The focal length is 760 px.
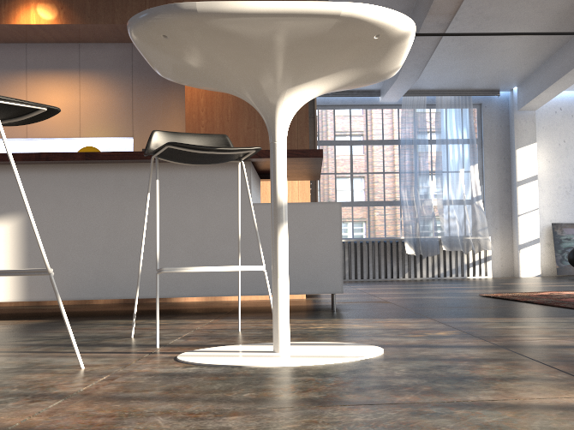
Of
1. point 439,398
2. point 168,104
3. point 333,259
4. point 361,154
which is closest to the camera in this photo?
point 439,398

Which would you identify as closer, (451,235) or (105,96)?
(105,96)

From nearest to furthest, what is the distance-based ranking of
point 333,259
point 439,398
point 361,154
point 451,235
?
1. point 439,398
2. point 333,259
3. point 451,235
4. point 361,154

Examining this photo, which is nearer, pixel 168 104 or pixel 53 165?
pixel 53 165

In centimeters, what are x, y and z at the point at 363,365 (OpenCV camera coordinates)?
(20, 39, 197)

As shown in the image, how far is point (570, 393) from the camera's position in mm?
1433

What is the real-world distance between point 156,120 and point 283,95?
17.1 ft

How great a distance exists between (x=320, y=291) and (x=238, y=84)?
7.95 feet

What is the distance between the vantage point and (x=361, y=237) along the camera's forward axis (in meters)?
15.9

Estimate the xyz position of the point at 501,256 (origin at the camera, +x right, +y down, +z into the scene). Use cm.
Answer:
(457, 88, 1583)

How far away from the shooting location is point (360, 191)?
52.4ft

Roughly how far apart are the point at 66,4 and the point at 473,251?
35.2ft

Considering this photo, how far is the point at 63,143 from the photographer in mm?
7580

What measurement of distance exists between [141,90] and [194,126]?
915 millimetres

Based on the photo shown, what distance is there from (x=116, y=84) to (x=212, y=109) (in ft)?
3.80

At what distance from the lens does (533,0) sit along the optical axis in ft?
34.3

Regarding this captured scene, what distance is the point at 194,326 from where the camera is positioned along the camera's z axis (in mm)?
3593

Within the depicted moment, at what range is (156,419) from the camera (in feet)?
4.40

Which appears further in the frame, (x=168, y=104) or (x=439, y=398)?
(x=168, y=104)

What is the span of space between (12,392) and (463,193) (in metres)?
14.5

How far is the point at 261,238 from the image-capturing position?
15.0 feet

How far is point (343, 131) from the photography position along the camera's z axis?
16.1m

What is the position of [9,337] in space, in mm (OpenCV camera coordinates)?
(-1159, 515, 3306)
